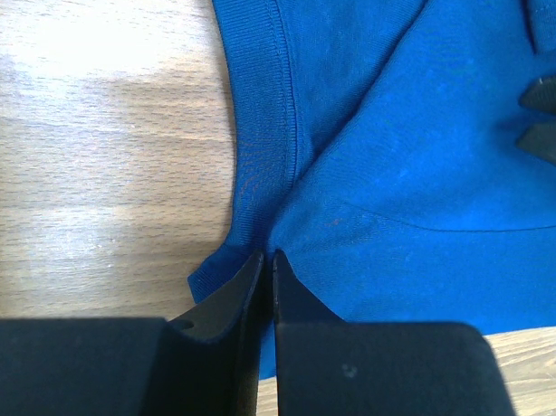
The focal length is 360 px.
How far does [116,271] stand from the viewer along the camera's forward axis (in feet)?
0.458

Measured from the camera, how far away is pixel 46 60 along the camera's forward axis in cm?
11.5

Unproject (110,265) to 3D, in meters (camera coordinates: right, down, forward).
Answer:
(-0.065, 0.022, 0.138)

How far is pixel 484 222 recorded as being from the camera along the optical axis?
179mm

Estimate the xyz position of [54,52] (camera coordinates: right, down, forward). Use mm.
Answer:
(-72, -50, 115)

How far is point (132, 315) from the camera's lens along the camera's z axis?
0.481 feet

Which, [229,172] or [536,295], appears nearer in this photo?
[229,172]

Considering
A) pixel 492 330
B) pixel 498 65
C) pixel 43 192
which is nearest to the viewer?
pixel 43 192

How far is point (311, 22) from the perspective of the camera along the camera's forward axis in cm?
13.0

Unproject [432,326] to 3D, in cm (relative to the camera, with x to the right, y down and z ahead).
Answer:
(1.4, 1.1, 3.2)

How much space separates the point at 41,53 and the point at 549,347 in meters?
0.321

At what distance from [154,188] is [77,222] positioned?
3.0 centimetres

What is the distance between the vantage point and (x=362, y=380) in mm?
29

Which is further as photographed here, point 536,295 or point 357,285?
point 536,295

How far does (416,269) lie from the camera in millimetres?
177

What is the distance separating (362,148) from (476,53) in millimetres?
65

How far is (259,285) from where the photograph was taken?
0.354 ft

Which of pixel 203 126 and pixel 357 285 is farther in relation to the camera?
pixel 357 285

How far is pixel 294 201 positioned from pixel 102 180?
0.236ft

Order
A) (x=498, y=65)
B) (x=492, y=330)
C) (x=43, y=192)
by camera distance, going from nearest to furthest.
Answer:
1. (x=43, y=192)
2. (x=498, y=65)
3. (x=492, y=330)

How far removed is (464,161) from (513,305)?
104mm

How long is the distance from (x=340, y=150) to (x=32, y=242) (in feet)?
0.396

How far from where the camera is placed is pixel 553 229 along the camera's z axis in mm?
195
